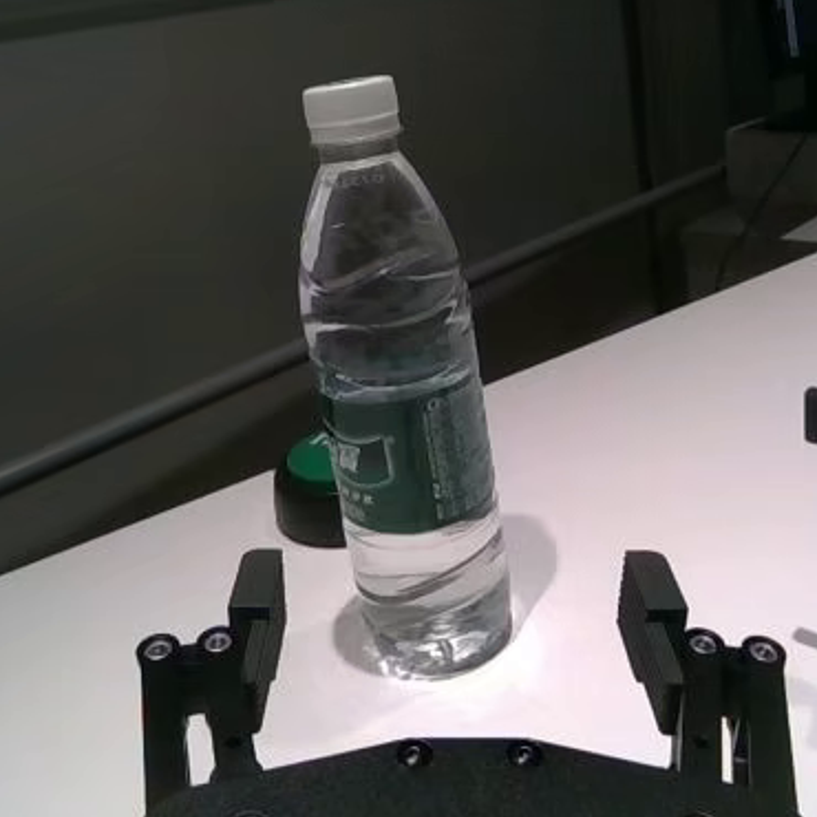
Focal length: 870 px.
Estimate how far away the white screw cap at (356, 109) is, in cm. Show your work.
Physical size: about 3.0 cm
Edges: (308, 118), (397, 103)
Size in pixels = sqrt((397 - 308)^2 + (118 - 103)^2) = 90 px
Depth = focal length * physical size / size in pixels = 870 * 3.0 / 90 = 29.0 cm
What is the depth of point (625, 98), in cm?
140.0
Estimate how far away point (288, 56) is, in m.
1.00
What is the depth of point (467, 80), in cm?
118.4
